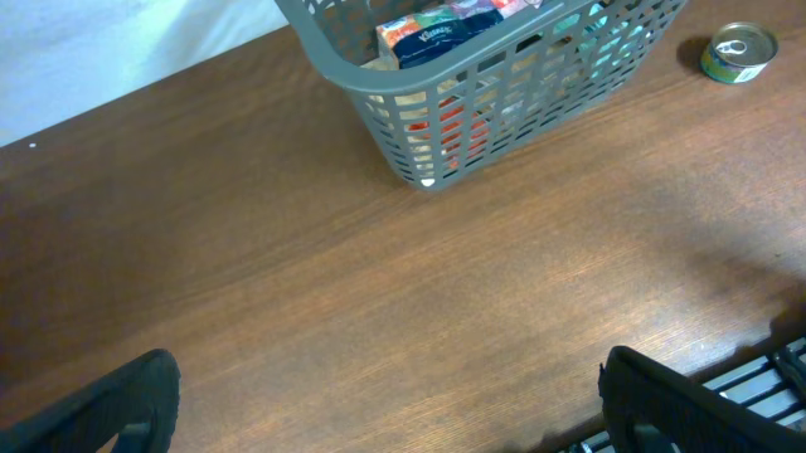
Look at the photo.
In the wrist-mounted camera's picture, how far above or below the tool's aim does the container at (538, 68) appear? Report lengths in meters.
up: 0.039 metres

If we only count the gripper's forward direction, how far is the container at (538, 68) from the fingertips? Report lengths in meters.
0.326 metres

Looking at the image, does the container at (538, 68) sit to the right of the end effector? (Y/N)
Y

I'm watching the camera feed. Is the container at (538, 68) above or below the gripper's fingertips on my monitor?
above

